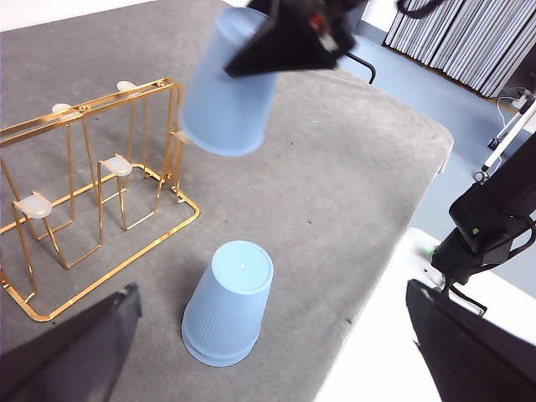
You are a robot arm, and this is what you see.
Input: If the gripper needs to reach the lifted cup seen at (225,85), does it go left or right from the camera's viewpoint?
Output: Left
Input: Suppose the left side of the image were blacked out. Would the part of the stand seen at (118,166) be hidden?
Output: Yes
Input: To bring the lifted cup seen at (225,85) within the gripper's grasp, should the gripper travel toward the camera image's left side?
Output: Yes
